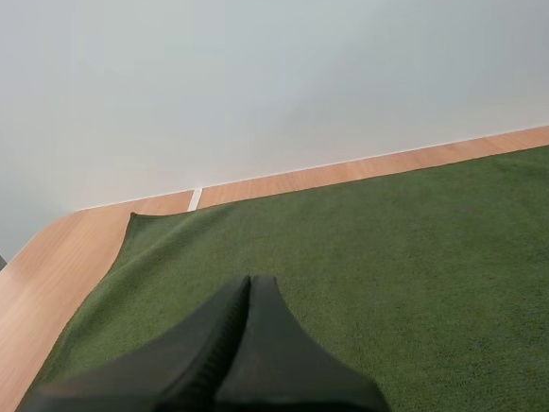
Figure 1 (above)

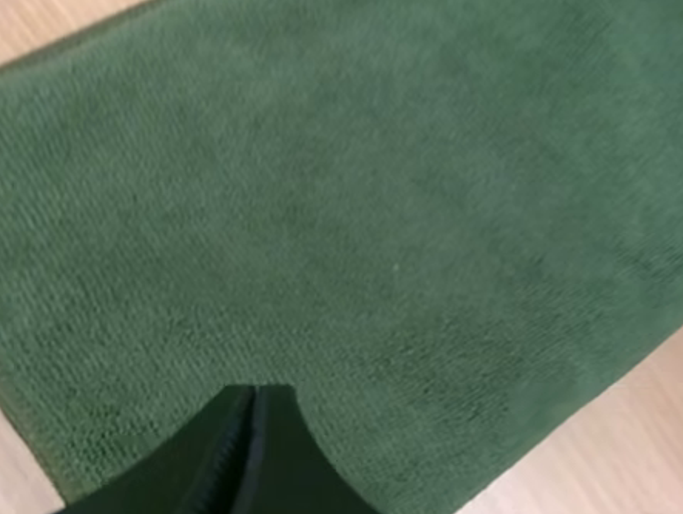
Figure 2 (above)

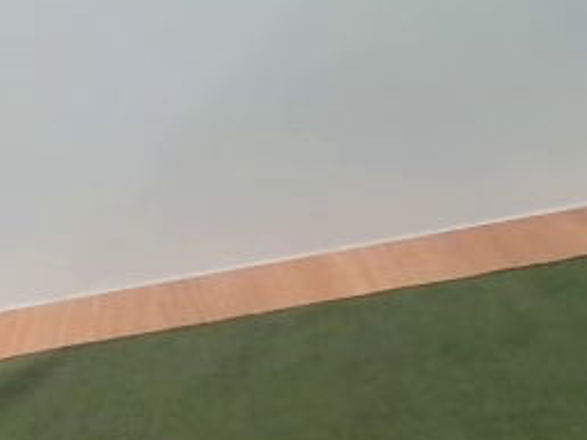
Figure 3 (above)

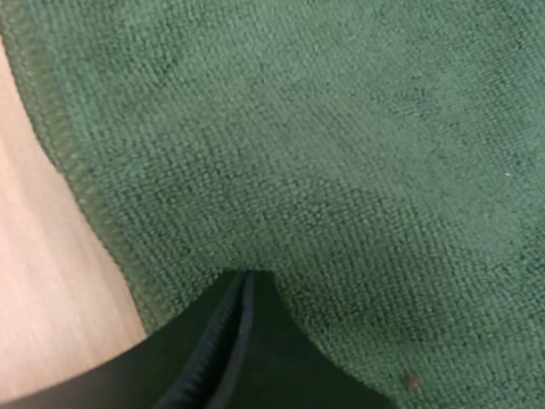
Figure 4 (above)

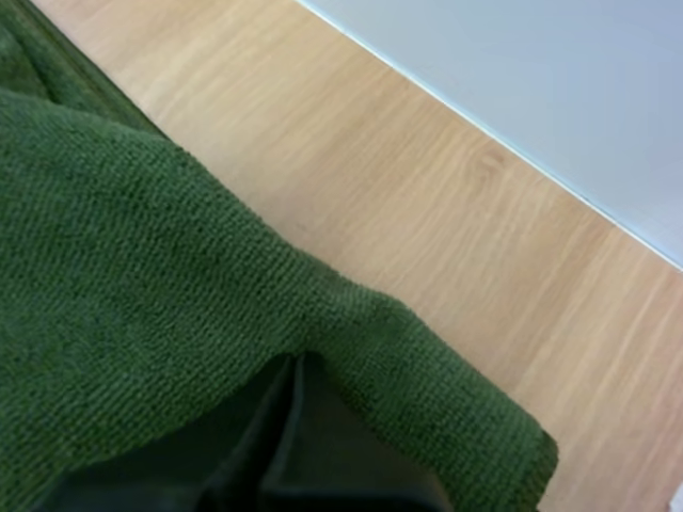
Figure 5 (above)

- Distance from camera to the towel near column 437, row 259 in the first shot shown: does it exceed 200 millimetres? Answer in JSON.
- {"estimate": true}
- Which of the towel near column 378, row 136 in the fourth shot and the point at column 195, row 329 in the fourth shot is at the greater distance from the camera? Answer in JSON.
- {"estimate": "towel near column 378, row 136 in the fourth shot"}
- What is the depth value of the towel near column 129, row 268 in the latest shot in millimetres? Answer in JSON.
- {"estimate_mm": 124}
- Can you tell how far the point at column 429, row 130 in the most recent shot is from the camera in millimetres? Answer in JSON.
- {"estimate_mm": 161}
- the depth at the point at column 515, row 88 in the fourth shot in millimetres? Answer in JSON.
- {"estimate_mm": 137}
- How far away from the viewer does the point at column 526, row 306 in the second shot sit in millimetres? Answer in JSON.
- {"estimate_mm": 200}
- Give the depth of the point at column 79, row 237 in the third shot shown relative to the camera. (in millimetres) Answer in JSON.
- {"estimate_mm": 476}
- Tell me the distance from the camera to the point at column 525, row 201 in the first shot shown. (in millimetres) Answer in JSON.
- {"estimate_mm": 333}
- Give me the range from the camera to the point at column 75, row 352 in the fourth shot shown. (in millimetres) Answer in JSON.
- {"estimate_mm": 125}
